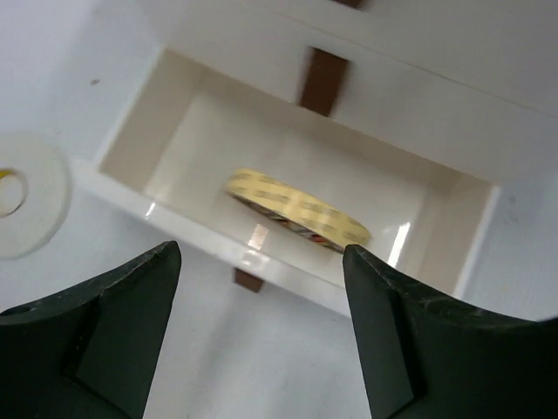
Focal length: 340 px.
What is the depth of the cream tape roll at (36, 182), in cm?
30.1
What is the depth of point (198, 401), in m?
0.26
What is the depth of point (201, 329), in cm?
27.0
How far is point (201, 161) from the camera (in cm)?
29.3
